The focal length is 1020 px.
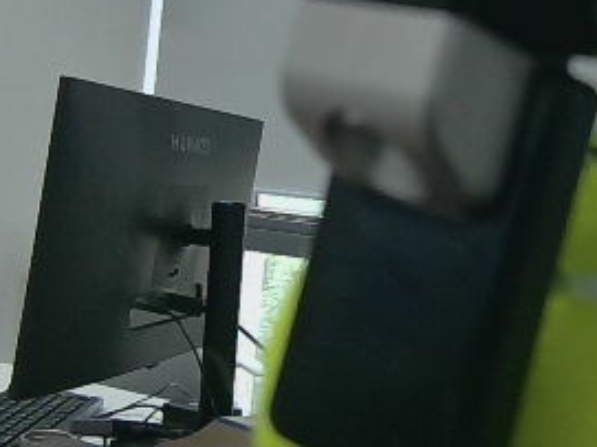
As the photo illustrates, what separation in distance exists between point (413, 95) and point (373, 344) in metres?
0.023

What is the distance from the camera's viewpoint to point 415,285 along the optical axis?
0.281 ft

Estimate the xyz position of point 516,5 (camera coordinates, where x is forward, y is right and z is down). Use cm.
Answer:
(7.8, 1.7, -1.7)

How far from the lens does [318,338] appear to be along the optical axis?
0.091 m

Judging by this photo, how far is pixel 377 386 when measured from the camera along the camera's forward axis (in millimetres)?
87

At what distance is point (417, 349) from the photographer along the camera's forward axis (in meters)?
0.085

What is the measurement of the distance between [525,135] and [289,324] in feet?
0.091

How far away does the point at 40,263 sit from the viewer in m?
0.991

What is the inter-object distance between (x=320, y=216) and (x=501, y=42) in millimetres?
23

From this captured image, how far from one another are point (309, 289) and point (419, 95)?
0.024m

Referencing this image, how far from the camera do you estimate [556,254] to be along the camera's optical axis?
0.280 feet

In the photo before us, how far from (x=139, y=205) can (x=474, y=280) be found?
1.083 metres

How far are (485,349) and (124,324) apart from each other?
110.2 cm

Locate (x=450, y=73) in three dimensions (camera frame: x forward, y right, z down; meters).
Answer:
(0.075, 0.011, -0.011)

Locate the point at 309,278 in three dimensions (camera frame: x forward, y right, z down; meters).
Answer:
(0.092, 0.001, 0.005)

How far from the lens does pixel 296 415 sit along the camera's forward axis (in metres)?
0.093

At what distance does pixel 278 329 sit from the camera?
0.096m

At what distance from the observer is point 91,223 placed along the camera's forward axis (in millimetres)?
1061
